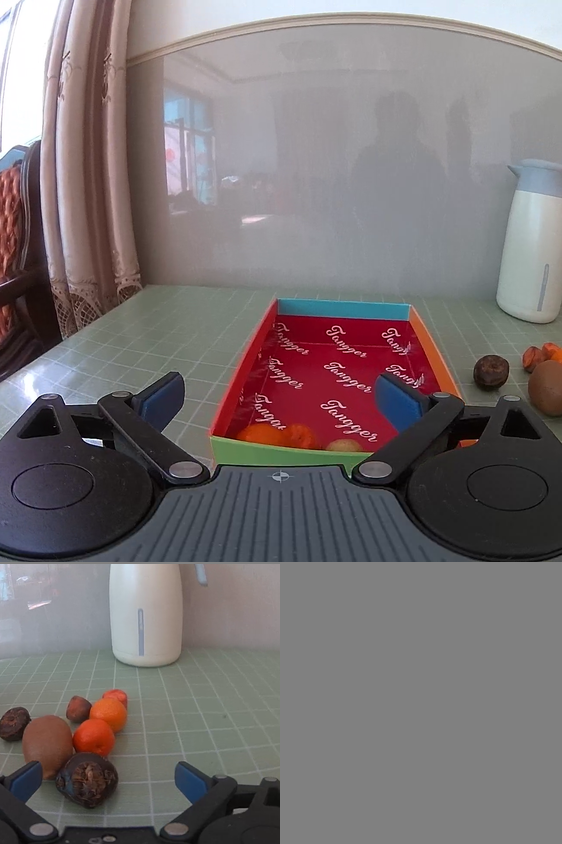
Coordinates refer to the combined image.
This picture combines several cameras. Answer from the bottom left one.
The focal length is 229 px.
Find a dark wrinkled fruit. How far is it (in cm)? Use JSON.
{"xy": [87, 779], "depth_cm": 16.1}
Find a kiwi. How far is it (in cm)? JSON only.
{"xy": [48, 744], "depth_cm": 18.4}
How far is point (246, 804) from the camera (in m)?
0.075
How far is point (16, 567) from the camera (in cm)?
40.7
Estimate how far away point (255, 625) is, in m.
0.433
